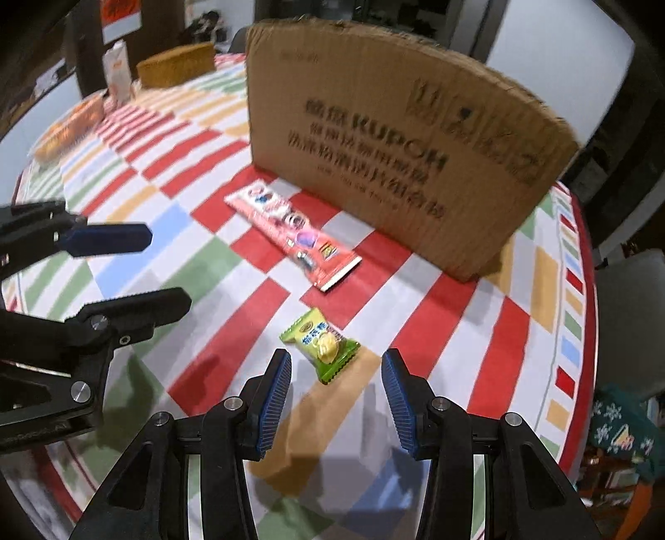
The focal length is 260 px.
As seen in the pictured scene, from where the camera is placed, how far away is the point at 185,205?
0.208m

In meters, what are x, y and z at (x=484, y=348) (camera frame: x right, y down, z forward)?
(0.118, 0.050, 0.176)

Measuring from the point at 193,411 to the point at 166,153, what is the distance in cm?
30.8

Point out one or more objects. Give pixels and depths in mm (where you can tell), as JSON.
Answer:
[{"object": "tall cardboard box", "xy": [399, 154], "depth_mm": 143}, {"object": "golden-brown box", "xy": [177, 65]}, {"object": "white carton", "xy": [119, 69]}, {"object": "long pink snack packet", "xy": [293, 233], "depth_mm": 191}, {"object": "small green wrapped sweet", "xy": [322, 345], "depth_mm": 149}, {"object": "orange packet", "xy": [69, 127]}]

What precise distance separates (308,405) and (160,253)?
0.562 feet

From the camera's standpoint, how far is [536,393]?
0.160 meters

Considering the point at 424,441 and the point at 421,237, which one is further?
the point at 421,237

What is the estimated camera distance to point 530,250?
23.9cm

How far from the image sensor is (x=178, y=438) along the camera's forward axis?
6.0 centimetres

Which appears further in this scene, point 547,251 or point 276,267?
point 547,251

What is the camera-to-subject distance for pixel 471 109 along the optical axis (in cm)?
9.4

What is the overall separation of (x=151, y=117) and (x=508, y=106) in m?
0.543

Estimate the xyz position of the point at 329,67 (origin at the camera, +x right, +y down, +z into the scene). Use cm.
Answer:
(-0.4, -13.4, 11.4)

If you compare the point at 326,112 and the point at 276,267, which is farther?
the point at 276,267

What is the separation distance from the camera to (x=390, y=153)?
0.146 m

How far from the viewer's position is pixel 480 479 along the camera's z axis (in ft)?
0.412

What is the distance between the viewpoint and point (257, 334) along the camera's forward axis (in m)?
0.163

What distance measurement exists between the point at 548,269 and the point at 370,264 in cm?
23.0
